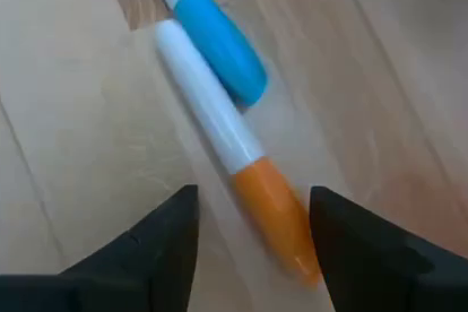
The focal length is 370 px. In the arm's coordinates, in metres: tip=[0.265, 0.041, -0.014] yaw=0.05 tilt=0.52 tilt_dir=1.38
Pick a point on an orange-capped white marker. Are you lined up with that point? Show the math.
Orange-capped white marker: at (254, 181)
Where the gripper would land: (254, 197)
Gap right in the image ≈ -0.002 m
Gap up in the image ≈ 0.004 m
Image right, in the arm's axes = (cos(yaw), sin(yaw)) = (cos(0.05), sin(0.05)) = (0.999, 0.050)
Image up, in the arm's axes = (-sin(yaw), cos(yaw)) = (-0.050, 0.999)
Move = gap right × image right + gap up × image up = -0.002 × (0.999, 0.050) + 0.004 × (-0.050, 0.999) = (-0.002, 0.004) m
Target = tip + move = (0.265, 0.041) + (-0.002, 0.004) = (0.263, 0.045) m
Length of the move = √((-0.002)² + 0.004²) = 0.004 m
Lined up (within 0.02 m)? 0.004 < 0.02, so yes
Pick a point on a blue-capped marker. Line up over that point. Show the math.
Blue-capped marker: at (217, 41)
Where the gripper would land: (254, 197)
Gap right in the image ≈ -0.013 m
Gap up in the image ≈ 0.045 m
Image right, in the arm's axes = (cos(yaw), sin(yaw)) = (cos(0.05), sin(0.05)) = (0.999, 0.050)
Image up, in the arm's axes = (-sin(yaw), cos(yaw)) = (-0.050, 0.999)
Move = gap right × image right + gap up × image up = -0.013 × (0.999, 0.050) + 0.045 × (-0.050, 0.999) = (-0.015, 0.044) m
Target = tip + move = (0.265, 0.041) + (-0.015, 0.044) = (0.250, 0.085) m
Length of the move = √((-0.015)² + 0.044²) = 0.046 m
Already lined up (within 0.02 m)? 0.046 ≥ 0.02, so no
